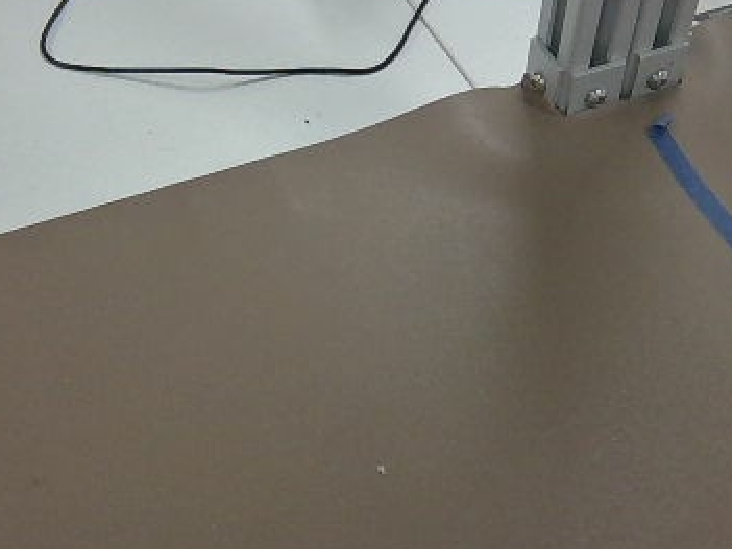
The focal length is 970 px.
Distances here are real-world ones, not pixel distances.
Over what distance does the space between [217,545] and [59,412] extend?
3.06 inches

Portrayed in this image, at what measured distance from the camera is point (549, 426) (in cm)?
33.8

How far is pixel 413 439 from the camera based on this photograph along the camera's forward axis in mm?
336

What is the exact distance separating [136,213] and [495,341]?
0.516 feet

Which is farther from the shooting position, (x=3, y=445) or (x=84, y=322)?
(x=84, y=322)

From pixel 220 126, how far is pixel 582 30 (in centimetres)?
26.7

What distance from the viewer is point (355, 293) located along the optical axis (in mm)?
375

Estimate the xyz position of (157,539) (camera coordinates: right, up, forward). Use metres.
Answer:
(-0.067, -0.084, 0.314)

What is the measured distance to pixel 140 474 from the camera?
32.8 centimetres

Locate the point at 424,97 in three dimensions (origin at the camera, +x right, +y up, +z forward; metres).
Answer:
(0.037, 0.112, 0.609)

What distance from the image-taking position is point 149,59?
634mm

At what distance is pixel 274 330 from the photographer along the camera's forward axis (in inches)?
14.32

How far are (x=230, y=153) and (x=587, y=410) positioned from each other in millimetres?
308

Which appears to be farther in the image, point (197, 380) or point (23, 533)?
point (197, 380)

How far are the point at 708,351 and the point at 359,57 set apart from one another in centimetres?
34.9

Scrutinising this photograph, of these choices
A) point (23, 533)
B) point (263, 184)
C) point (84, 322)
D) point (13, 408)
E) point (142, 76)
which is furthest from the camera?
point (142, 76)

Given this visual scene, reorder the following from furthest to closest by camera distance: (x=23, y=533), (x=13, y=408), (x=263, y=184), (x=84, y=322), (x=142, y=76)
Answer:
(x=142, y=76)
(x=263, y=184)
(x=84, y=322)
(x=13, y=408)
(x=23, y=533)

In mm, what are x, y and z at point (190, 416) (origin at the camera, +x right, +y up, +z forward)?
(-61, -49, 341)

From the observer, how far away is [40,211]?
0.55m

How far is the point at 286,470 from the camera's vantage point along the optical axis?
329 mm

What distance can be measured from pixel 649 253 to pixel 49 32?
45.3 cm

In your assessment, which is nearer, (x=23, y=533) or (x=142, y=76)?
(x=23, y=533)

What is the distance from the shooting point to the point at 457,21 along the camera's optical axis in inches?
25.77
